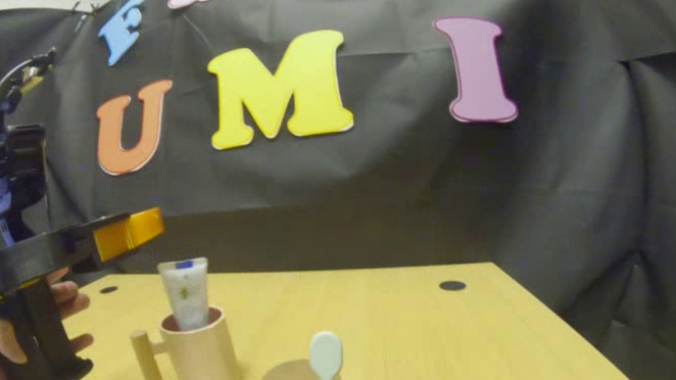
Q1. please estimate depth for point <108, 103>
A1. approximately 86.6 centimeters

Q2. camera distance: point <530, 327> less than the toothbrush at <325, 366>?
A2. no

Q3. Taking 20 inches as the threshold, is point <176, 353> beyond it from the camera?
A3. no

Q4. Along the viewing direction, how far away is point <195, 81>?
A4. approximately 78.5 centimeters

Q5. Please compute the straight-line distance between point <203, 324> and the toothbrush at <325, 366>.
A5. approximately 20.7 centimeters

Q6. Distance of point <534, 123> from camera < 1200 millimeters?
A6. yes

